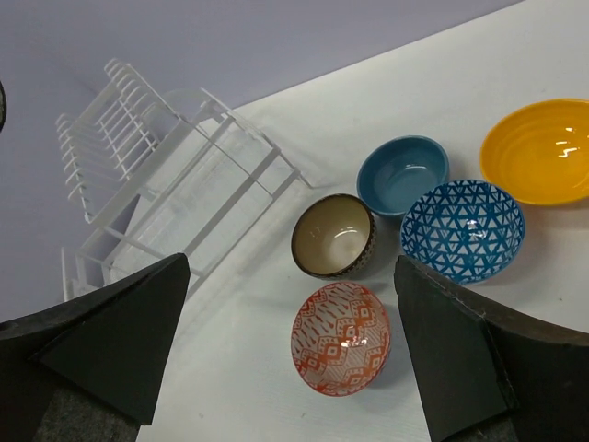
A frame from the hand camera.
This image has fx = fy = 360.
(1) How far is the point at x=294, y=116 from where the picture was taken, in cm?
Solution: 69.9 centimetres.
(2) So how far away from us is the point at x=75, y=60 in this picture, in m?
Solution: 0.788 metres.
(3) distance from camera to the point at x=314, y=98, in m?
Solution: 0.691 metres.
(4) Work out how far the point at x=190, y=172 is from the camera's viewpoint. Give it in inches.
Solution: 31.1 inches.
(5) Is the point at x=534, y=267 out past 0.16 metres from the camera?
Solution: Yes.
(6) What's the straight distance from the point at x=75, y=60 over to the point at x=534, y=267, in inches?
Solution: 37.0 inches.
